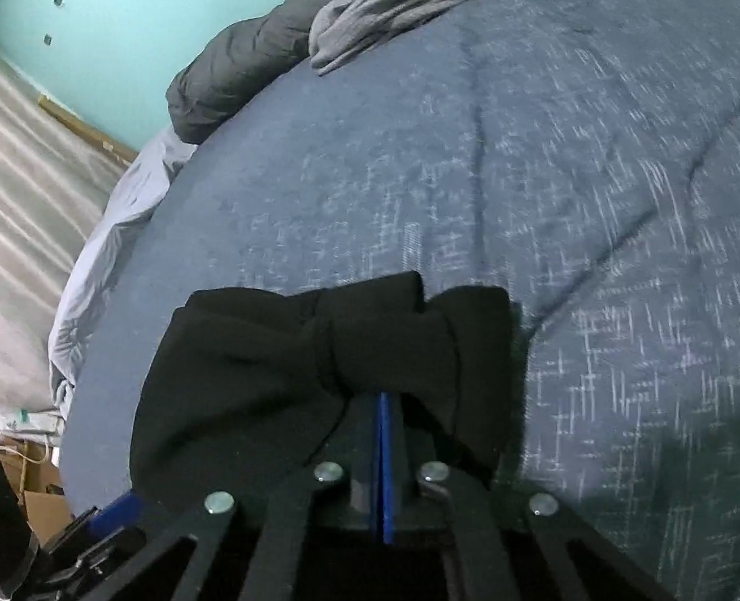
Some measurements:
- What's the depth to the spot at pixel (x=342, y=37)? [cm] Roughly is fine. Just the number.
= 45
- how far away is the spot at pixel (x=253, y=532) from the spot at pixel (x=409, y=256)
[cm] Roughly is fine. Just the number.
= 16
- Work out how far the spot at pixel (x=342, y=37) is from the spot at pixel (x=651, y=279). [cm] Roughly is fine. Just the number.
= 57
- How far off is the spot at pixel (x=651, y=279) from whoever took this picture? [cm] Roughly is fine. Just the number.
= 11
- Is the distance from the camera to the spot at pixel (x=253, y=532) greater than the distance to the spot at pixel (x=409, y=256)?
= No.
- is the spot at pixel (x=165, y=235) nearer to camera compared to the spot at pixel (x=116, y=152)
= Yes.
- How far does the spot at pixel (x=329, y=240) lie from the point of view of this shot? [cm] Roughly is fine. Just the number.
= 25
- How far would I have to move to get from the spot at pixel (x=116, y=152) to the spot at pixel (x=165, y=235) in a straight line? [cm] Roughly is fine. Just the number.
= 140
